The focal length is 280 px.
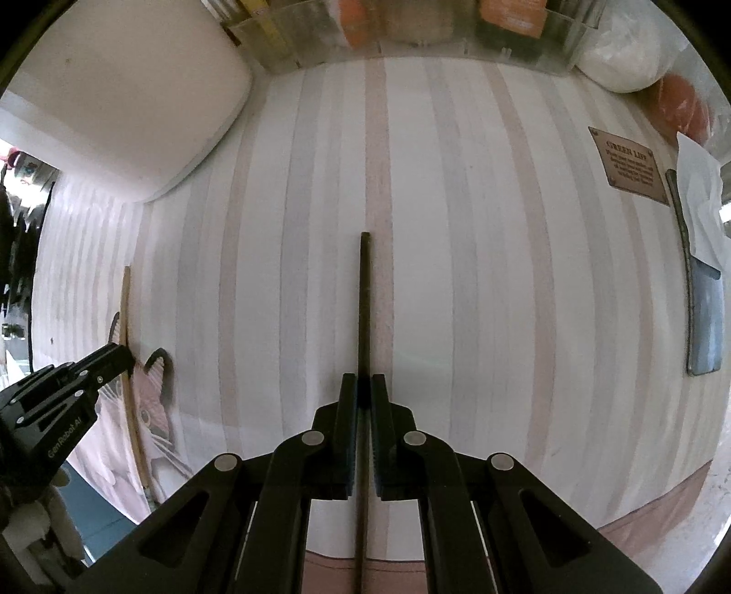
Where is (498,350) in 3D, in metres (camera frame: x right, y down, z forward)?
(0.056, 0.016, 0.109)

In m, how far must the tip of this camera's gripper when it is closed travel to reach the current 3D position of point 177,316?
0.109

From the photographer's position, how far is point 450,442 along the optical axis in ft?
0.363

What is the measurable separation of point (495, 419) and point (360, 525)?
87mm

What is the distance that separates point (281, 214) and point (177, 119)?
79mm

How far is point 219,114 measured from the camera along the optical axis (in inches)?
4.36

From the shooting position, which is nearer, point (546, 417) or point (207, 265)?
point (546, 417)

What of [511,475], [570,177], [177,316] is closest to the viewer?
[511,475]

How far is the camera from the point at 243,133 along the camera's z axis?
0.129 m

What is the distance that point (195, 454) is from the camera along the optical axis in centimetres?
12.9

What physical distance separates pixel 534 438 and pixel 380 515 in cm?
8.4

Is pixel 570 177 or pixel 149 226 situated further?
pixel 149 226

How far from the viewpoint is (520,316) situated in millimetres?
108

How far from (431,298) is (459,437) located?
62mm

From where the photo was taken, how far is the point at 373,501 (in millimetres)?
115

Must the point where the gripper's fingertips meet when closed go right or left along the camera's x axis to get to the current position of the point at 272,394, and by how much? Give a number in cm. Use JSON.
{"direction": "left", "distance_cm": 4.4}

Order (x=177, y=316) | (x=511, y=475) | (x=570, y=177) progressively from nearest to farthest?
(x=511, y=475)
(x=570, y=177)
(x=177, y=316)

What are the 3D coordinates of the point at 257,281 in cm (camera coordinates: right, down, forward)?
(-5.0, -1.4, 12.4)

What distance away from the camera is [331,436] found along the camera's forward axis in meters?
0.083

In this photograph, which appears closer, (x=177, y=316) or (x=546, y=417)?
(x=546, y=417)

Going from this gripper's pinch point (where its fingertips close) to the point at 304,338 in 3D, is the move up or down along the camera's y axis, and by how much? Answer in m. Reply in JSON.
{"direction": "up", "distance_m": 0.025}

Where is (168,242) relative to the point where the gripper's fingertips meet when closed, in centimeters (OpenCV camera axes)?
(-11.7, -7.7, 0.6)

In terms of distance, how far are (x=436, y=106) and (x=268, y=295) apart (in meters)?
0.126

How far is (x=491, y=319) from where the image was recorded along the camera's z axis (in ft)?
0.359

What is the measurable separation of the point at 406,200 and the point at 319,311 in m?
0.061

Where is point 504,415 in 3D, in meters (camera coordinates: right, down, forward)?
(0.062, 0.046, 0.108)

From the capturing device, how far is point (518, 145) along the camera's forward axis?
0.107m
